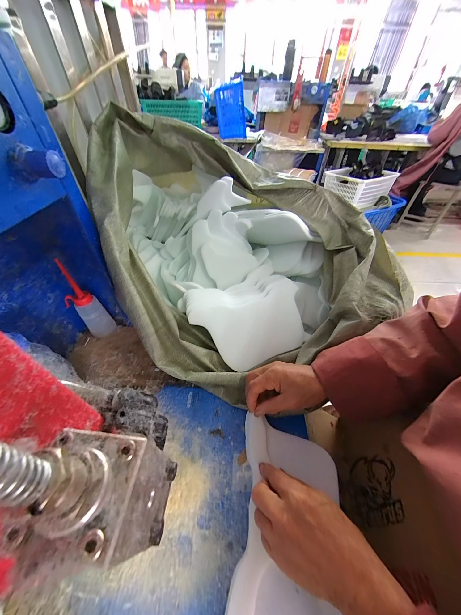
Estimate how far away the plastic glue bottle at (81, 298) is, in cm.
45.7
